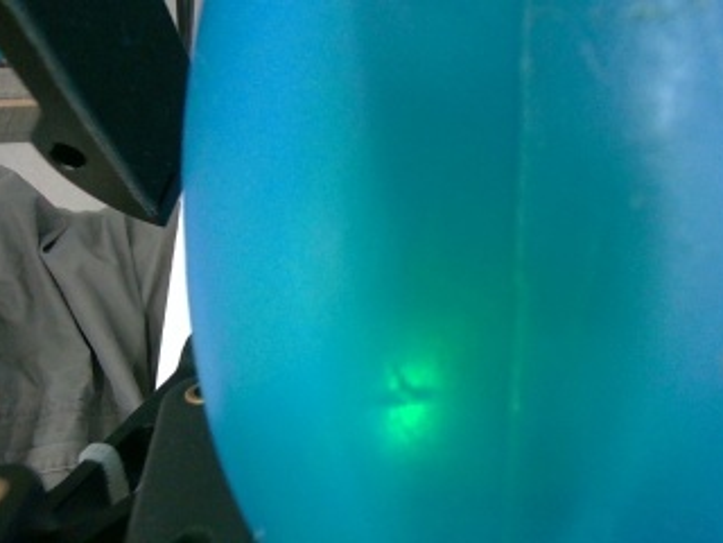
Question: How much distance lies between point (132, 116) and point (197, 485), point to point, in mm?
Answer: Estimated: 52 mm.

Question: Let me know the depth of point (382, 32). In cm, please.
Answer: 4.4 cm or so.

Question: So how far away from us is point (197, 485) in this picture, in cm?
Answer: Close to 6.2 cm.

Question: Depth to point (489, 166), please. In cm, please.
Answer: It's 4.4 cm away.

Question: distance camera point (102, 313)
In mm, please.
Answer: Approximately 347 mm.

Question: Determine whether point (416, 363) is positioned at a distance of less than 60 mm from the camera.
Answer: yes

